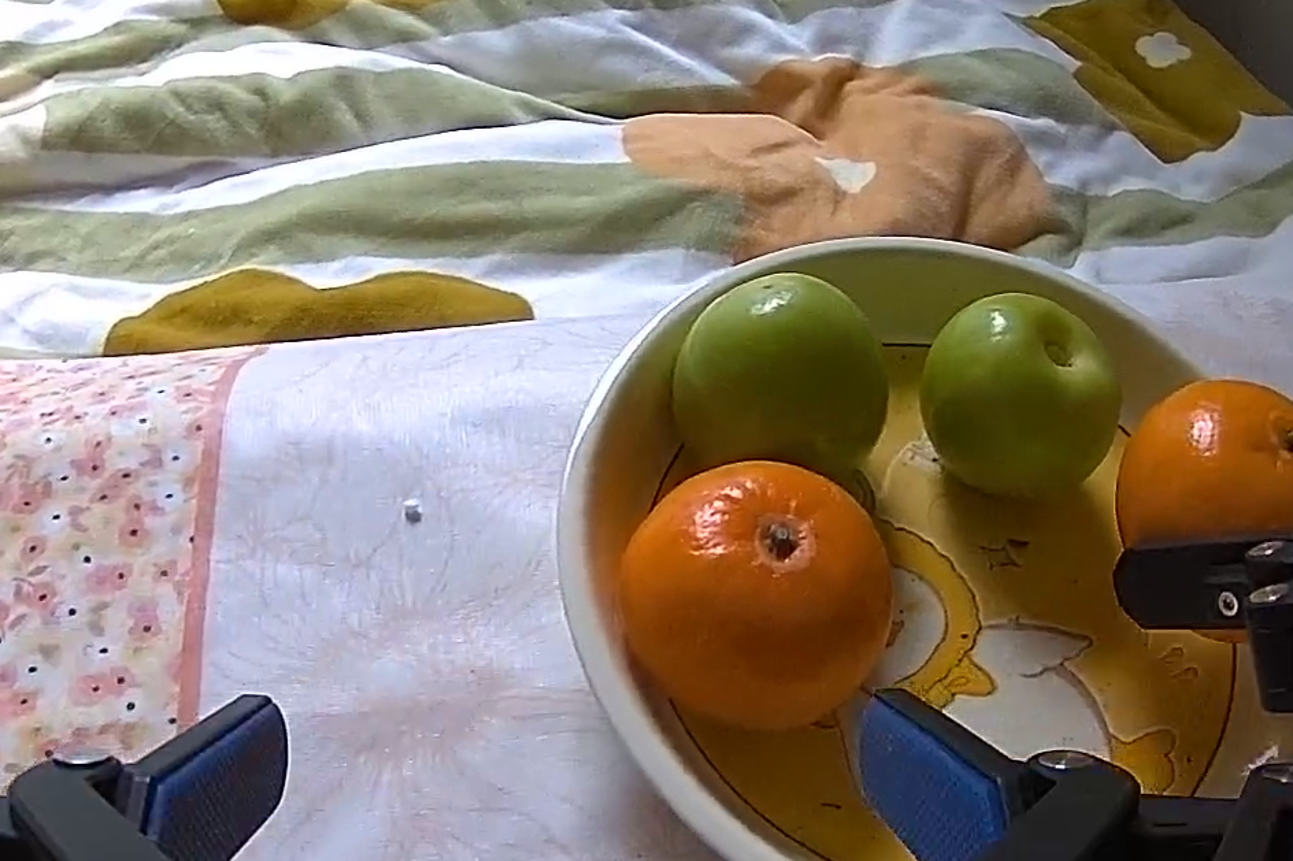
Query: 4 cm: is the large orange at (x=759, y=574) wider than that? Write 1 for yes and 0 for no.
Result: 1
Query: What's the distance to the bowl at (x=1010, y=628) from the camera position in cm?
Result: about 23.9 cm
